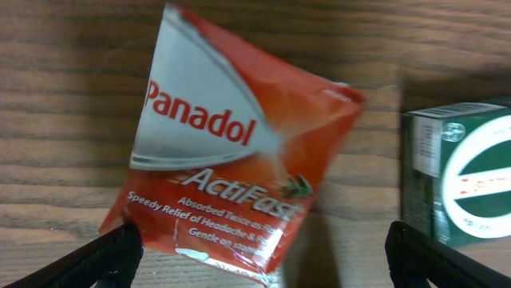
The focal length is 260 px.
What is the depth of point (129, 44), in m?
0.107
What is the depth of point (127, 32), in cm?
10.6
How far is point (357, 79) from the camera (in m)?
0.121
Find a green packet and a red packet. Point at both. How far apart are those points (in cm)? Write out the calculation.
Green packet: pixel (457, 134), depth ≈ 10.5 cm
Red packet: pixel (247, 120), depth ≈ 8.7 cm
Difference across the image ≈ 8.5 cm
Depth difference = 10.5 − 8.7 = 1.8 cm
Straight-line distance = √(difference across the image² + depth difference²) = √(8.5² + 1.8²) = 8.7 cm
